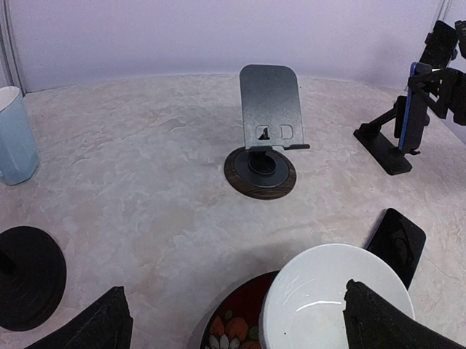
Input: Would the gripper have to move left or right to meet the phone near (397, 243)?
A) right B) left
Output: A
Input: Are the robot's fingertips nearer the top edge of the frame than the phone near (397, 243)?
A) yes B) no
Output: B
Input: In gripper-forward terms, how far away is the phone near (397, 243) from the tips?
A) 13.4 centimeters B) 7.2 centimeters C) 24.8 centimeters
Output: A
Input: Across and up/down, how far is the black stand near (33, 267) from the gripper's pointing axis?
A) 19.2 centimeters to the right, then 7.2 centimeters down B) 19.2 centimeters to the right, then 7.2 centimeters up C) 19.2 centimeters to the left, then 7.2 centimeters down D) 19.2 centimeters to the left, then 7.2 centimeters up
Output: C
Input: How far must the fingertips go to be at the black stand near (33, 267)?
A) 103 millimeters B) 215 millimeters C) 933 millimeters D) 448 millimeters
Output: B
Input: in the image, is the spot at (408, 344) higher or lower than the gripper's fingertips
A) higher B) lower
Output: B
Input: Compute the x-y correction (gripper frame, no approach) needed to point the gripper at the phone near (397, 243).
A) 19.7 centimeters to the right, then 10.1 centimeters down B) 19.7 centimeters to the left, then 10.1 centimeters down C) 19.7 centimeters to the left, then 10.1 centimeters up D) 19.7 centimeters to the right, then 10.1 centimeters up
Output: A
